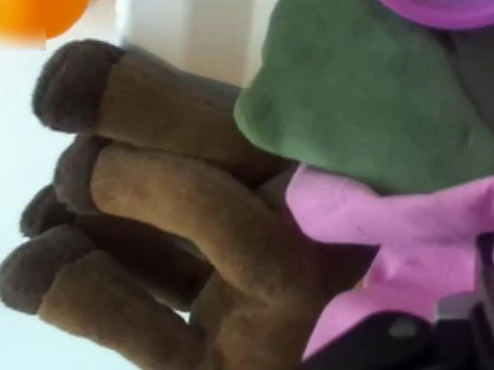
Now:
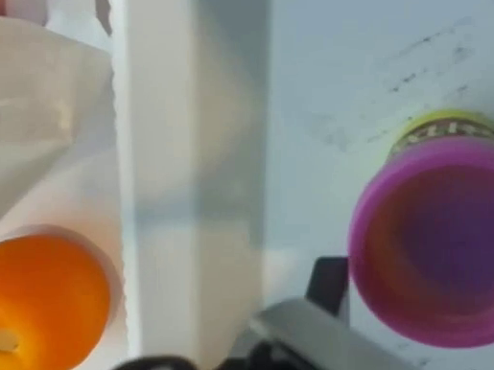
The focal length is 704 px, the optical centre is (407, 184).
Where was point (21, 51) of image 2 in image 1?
out of view
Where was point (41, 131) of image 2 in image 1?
out of view
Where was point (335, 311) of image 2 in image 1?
on the gripper
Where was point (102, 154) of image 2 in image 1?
out of view
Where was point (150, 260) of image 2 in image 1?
out of view
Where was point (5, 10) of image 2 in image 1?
out of view
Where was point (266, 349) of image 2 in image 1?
on the gripper
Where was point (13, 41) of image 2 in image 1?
out of view
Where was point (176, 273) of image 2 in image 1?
out of view
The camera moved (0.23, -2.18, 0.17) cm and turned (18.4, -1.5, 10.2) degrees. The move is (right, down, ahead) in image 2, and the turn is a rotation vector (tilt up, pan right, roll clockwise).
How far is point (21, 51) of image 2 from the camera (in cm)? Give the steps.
Same point in image 1: out of view, so can't triangulate
Depth ≈ 18.8 cm
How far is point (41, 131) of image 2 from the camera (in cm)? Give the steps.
Same point in image 1: out of view, so can't triangulate
Depth ≈ 19.5 cm
